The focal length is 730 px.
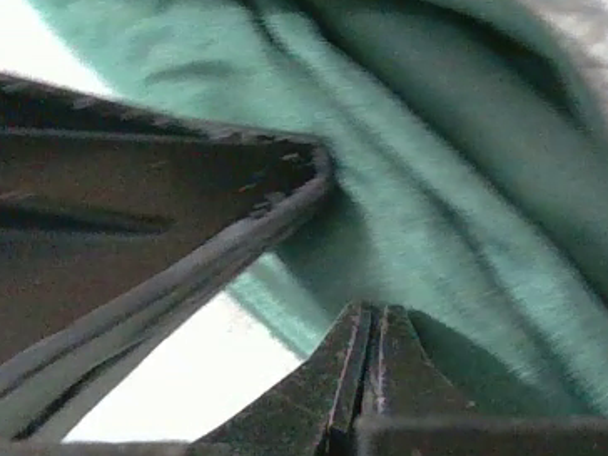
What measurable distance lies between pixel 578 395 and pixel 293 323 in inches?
3.27

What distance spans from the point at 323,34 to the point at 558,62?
0.048 m

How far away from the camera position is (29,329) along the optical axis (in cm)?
12.1

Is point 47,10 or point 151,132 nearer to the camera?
point 151,132

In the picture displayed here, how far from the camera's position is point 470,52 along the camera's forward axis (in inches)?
4.84

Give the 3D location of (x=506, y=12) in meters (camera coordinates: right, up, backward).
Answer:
(0.034, 0.036, -0.116)

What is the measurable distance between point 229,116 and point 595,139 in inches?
3.14

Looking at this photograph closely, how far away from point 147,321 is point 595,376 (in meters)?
0.077

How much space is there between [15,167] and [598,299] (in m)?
0.104

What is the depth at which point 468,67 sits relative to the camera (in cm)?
12.3

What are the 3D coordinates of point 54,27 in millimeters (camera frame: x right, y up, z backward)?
(-58, 48, -182)

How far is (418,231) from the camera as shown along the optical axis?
5.37 inches

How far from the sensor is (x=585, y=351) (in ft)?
0.381

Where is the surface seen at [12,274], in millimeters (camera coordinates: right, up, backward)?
(-47, -8, -126)

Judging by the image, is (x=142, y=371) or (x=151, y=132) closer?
(x=151, y=132)

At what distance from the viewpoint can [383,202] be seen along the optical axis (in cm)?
14.1

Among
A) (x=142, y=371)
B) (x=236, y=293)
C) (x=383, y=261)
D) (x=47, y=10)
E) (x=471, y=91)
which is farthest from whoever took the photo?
(x=142, y=371)

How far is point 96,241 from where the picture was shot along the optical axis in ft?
0.430

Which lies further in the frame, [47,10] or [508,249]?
[47,10]

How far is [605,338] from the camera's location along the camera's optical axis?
11.4 cm

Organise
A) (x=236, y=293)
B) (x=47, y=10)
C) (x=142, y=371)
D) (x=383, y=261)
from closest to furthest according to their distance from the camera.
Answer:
(x=383, y=261) < (x=47, y=10) < (x=236, y=293) < (x=142, y=371)

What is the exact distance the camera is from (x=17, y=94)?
0.443ft

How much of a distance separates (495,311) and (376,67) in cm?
5.0
